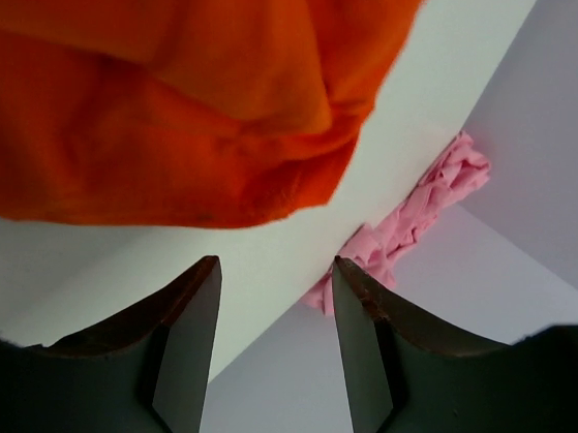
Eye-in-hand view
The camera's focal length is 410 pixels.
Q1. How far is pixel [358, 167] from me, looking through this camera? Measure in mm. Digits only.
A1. 311

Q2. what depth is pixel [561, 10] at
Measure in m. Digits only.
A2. 0.393

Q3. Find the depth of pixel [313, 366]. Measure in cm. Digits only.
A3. 49.3

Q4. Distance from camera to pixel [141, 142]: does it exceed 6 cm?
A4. Yes.

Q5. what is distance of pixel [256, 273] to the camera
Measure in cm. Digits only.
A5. 29.5

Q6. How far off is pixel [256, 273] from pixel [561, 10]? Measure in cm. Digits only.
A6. 38.5

